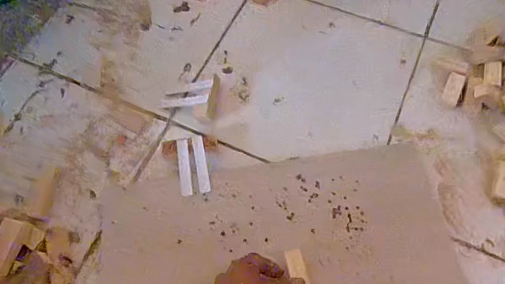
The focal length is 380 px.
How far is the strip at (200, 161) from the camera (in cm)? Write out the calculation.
Endpoints: (196, 135), (205, 193)
Actual size ≈ 7.9 cm
Apparent size = √((205 - 196)² + (193 - 135)²) = 59 px
Distance from the camera = focal length · actual size / apparent size = 380 · 7.9 / 59 = 50.9 cm
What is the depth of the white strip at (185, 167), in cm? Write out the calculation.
Endpoints: (181, 139), (187, 196)
Actual size ≈ 7.7 cm
Apparent size = √((187 - 181)² + (196 - 139)²) = 57 px
Distance from the camera = focal length · actual size / apparent size = 380 · 7.7 / 57 = 51.3 cm
